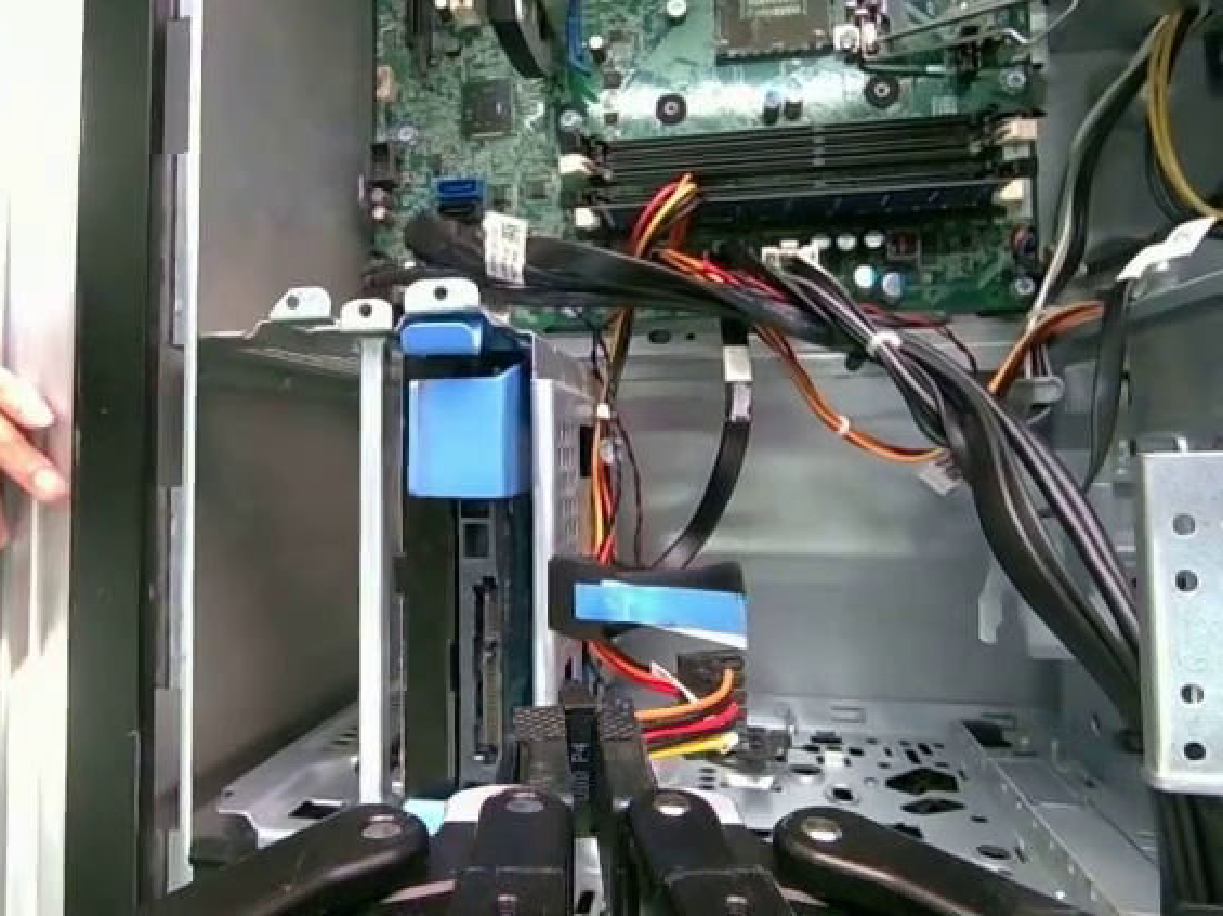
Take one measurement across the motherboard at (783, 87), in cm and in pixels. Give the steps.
Physical size ≈ 24.4 cm
Opposite edges: (377, 74), (1039, 96)
Size in the image = sqrt((1039 - 377)^2 + (96 - 74)^2) = 662 px
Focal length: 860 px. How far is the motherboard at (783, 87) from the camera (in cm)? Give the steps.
Distance from the camera = focal length * physical size / size in the image = 860 * 24.4 / 662 = 31.7 cm
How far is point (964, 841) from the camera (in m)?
0.22
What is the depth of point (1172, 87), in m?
0.29
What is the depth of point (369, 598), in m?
0.19
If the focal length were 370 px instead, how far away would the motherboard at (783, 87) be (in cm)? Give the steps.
Distance from the camera = focal length * physical size / size in the image = 370 * 24.4 / 662 = 13.6 cm
